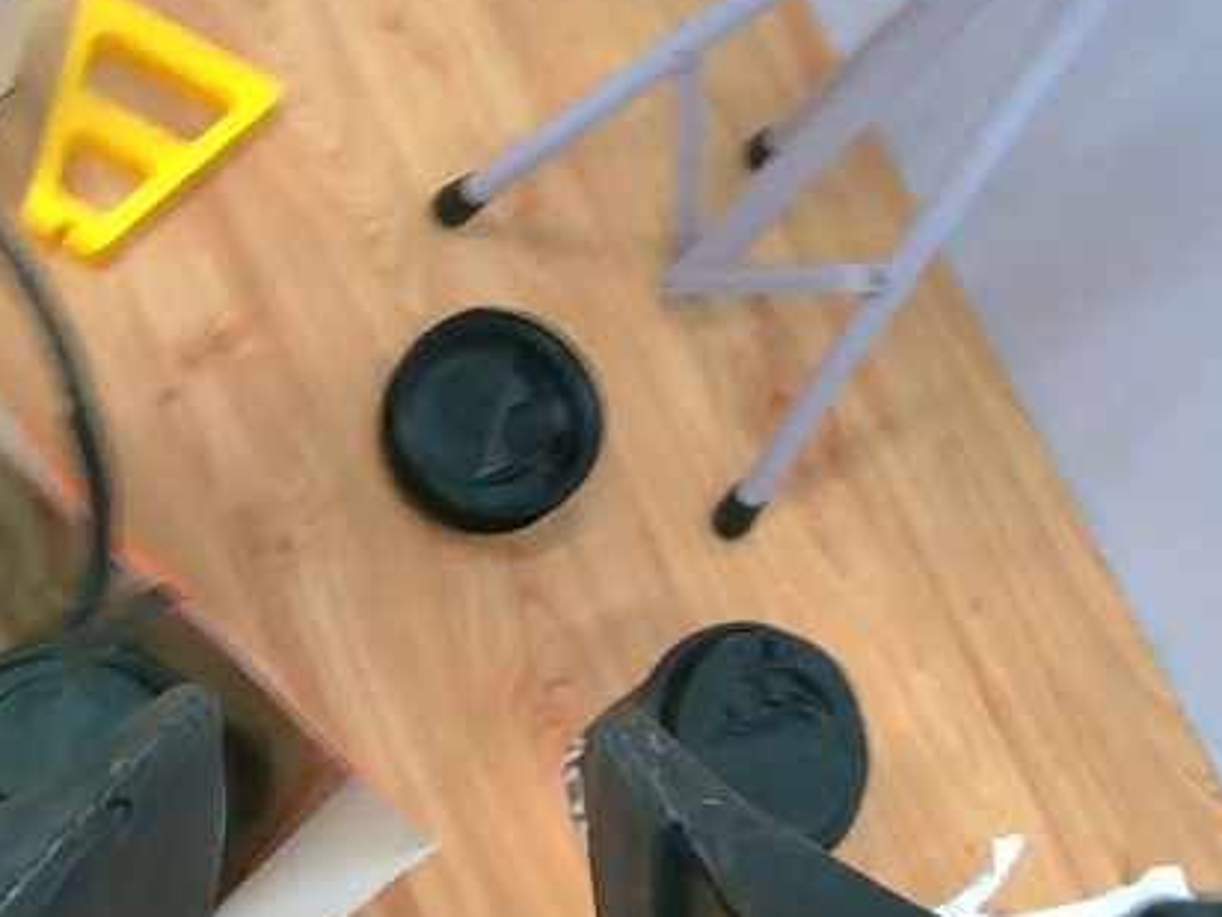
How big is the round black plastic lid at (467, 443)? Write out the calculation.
Real span ≈ 9.6 cm
Edges: (411, 500), (566, 345)
Span in the image = sqrt((566 - 411)^2 + (500 - 345)^2) = 219 px
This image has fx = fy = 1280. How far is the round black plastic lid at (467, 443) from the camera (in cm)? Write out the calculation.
Depth = focal length * real span / span in the image = 1280 * 9.6 / 219 = 56.1 cm
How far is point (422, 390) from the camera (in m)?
0.54
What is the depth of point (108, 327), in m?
0.53
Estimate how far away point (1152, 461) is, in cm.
65.0
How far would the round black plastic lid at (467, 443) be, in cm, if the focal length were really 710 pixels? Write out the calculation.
Depth = focal length * real span / span in the image = 710 * 9.6 / 219 = 31.1 cm
